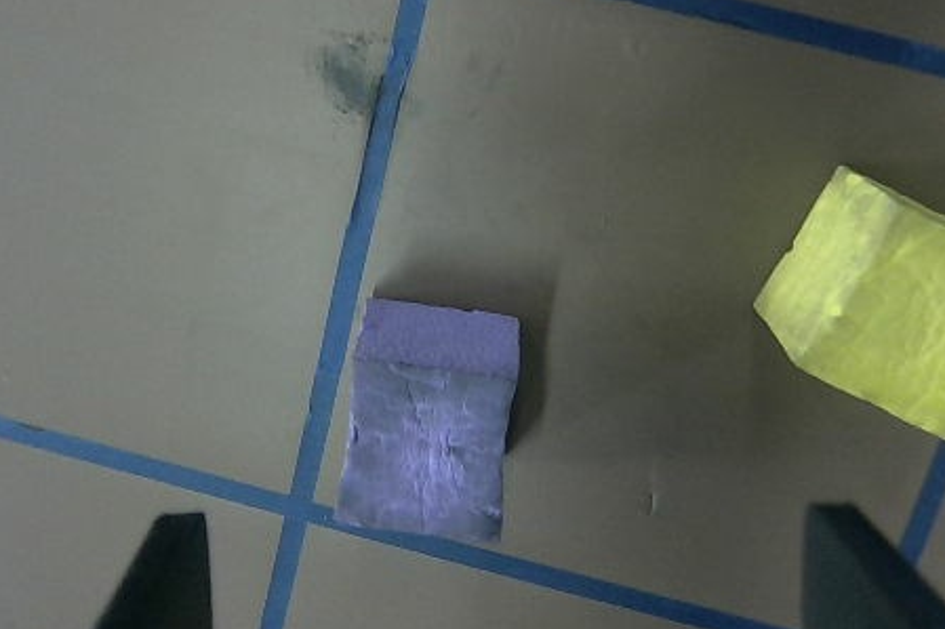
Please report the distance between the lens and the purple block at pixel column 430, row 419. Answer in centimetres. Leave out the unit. 33.0
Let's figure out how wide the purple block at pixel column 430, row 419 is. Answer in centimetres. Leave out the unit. 5.3
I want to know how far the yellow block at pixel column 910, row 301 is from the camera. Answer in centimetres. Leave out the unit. 30.4
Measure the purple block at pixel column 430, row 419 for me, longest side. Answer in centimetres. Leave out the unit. 8.2
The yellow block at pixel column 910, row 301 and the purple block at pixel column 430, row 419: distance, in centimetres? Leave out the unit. 15.8
